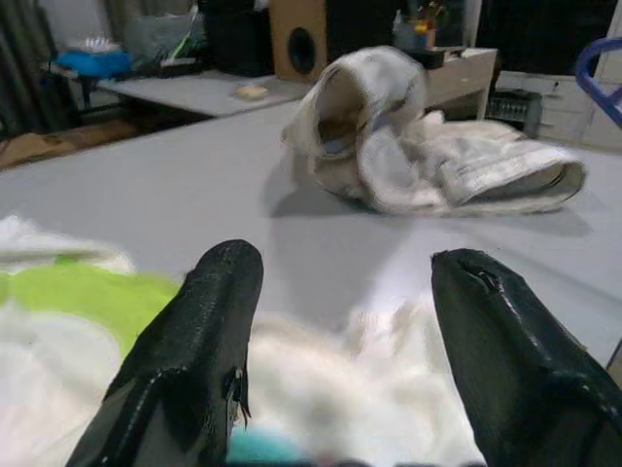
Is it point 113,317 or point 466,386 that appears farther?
point 113,317

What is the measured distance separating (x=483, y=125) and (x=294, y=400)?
43.0cm

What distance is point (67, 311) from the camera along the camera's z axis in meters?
0.276

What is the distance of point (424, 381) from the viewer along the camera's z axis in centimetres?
20.5

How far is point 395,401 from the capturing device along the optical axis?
0.629 ft

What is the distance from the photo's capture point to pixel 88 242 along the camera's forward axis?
0.359 metres

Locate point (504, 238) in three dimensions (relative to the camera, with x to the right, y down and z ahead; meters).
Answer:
(0.173, 0.005, 0.355)

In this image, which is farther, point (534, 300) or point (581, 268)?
point (581, 268)

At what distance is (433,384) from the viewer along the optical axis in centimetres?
20.3

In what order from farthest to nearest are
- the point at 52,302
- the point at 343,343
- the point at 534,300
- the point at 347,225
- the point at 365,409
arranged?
the point at 347,225
the point at 52,302
the point at 343,343
the point at 365,409
the point at 534,300

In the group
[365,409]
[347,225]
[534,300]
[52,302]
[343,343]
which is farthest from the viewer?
[347,225]

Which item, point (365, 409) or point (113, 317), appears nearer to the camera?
point (365, 409)

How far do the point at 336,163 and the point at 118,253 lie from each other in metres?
0.218

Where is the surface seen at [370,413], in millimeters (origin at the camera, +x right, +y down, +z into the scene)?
(26, 82, 179)

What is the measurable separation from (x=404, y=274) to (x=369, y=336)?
0.321 ft

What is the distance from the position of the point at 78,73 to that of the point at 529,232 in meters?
1.380

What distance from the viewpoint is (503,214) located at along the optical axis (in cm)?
39.0

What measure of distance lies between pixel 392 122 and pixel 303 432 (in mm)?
338

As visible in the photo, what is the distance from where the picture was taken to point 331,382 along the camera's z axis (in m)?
0.188

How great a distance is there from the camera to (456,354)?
0.286 ft

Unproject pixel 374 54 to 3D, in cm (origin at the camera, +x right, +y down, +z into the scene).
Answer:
(5.4, -15.7, 34.6)

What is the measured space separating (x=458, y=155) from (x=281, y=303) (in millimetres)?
244

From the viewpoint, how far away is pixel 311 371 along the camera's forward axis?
0.192 m
